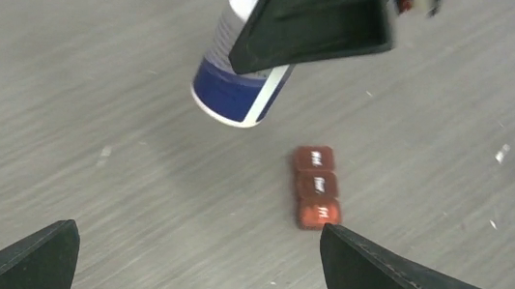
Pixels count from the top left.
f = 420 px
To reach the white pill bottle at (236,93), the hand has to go right.
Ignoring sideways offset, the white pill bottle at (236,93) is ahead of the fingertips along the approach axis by 4.1 inches.
